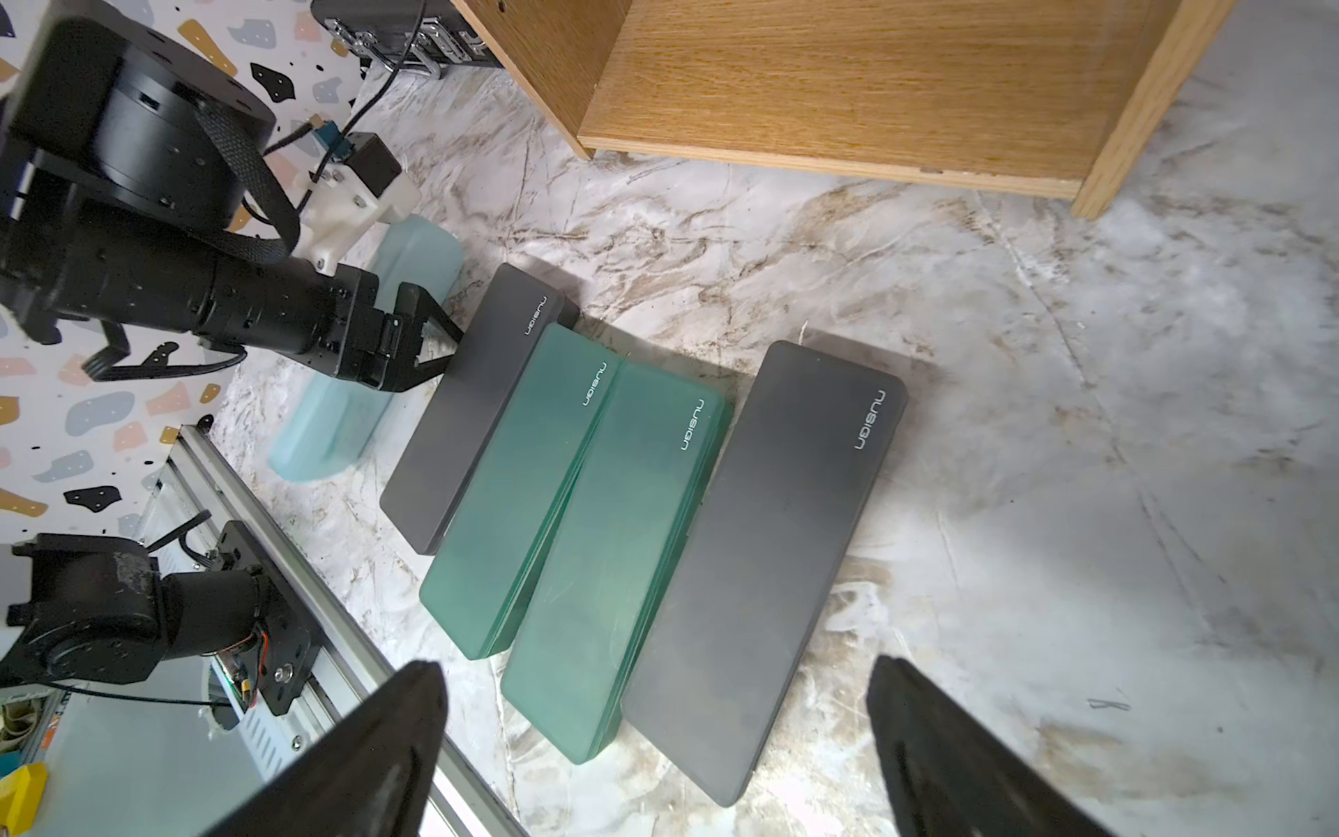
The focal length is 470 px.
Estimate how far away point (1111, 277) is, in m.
0.206
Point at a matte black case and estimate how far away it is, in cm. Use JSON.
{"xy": [806, 446], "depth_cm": 22.2}
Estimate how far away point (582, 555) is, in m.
0.264
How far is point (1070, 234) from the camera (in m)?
0.216
